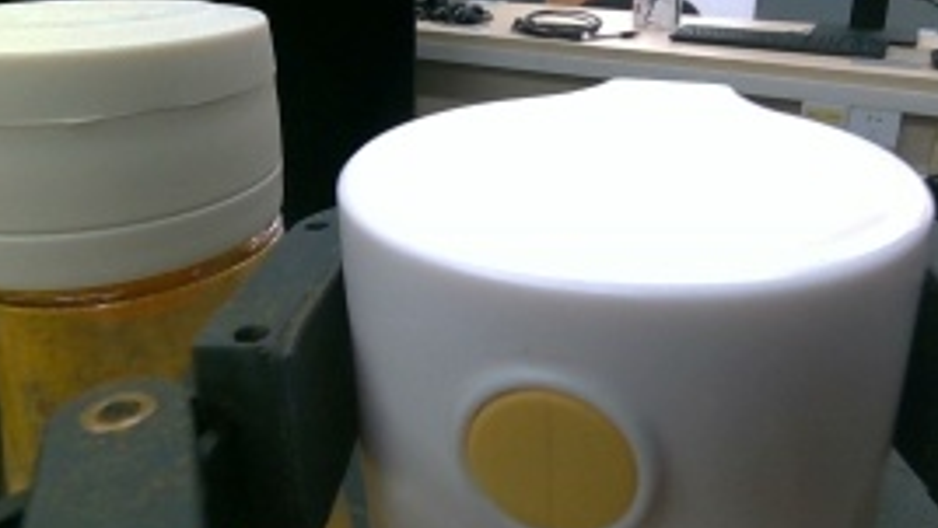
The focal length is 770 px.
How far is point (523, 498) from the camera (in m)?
0.065
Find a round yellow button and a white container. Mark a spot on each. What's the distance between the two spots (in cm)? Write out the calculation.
Round yellow button: at (551, 459), depth ≈ 6.3 cm
White container: at (631, 246), depth ≈ 6.3 cm
Difference in the image plane ≈ 1.9 cm
Depth difference = 6.3 - 6.3 = 0.0 cm
Straight-line distance = √(difference in the image plane² + depth difference²) = √(1.9² + 0.0²) = 1.9 cm
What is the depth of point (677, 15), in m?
1.754
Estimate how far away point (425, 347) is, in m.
0.066
